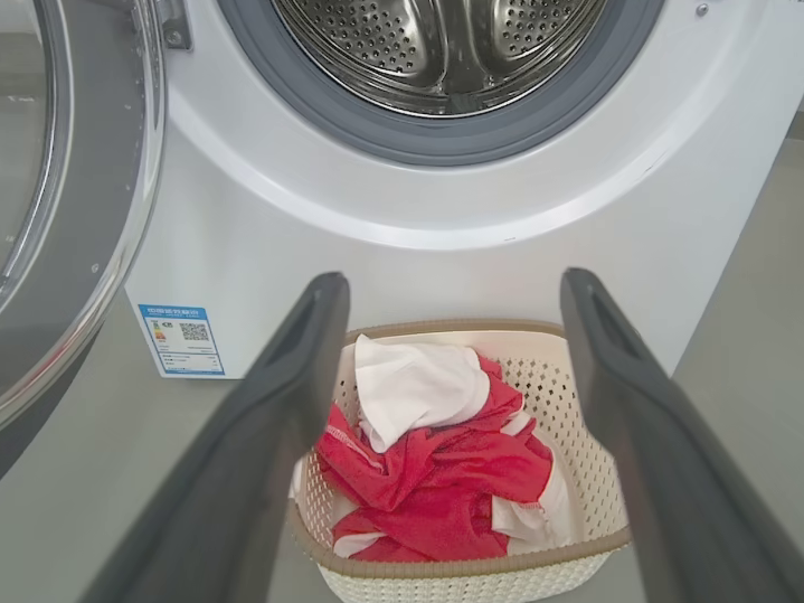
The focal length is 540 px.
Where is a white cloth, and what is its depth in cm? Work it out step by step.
Pixel: (421, 382)
Endpoints: (358, 394), (488, 389)
Apparent span = √((488 - 358)² + (394 - 389)²) = 130 px
Physical span ≈ 12.5 cm
Distance from the camera = focal length × physical span / apparent span = 540 × 12.5 / 130 = 51.9 cm
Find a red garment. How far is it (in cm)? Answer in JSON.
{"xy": [421, 488], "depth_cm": 50.6}
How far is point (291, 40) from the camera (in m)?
0.44
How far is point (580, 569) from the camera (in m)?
0.43
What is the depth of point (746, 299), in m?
0.88
